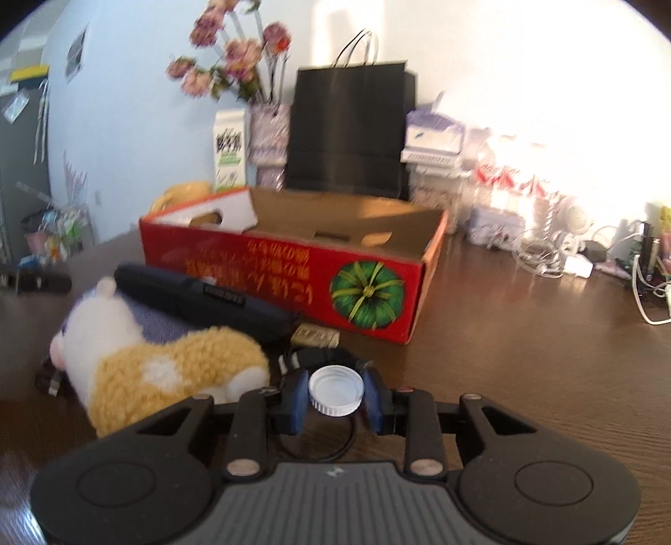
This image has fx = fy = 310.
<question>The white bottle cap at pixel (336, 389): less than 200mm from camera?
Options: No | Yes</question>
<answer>Yes</answer>
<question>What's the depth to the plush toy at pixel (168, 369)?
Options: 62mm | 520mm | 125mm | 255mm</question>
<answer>125mm</answer>
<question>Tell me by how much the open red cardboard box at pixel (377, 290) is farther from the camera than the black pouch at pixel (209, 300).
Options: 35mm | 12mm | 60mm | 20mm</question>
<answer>35mm</answer>
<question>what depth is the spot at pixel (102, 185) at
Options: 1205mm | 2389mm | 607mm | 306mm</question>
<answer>1205mm</answer>
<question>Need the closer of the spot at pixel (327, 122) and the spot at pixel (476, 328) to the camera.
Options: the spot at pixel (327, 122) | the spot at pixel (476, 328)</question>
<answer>the spot at pixel (476, 328)</answer>
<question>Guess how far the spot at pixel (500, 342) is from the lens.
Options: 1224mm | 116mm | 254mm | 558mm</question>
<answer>254mm</answer>
